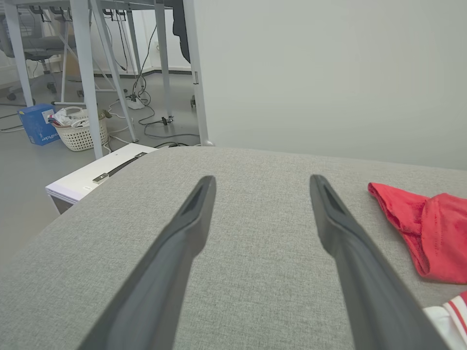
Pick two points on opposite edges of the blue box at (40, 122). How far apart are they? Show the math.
Real span ≈ 21.7 cm
Edge pixels: (34, 105), (48, 143)
Span in the image = √((48 - 34)² + (143 - 105)²) = 40 px
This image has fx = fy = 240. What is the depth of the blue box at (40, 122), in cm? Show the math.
Distance from the camera = focal length × real span / span in the image = 240 × 21.7 / 40 = 130.2 cm
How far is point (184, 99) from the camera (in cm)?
208.4
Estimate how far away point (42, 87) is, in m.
2.16
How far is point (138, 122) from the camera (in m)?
1.62
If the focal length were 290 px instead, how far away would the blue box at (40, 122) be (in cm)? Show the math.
Distance from the camera = focal length × real span / span in the image = 290 × 21.7 / 40 = 157.3 cm
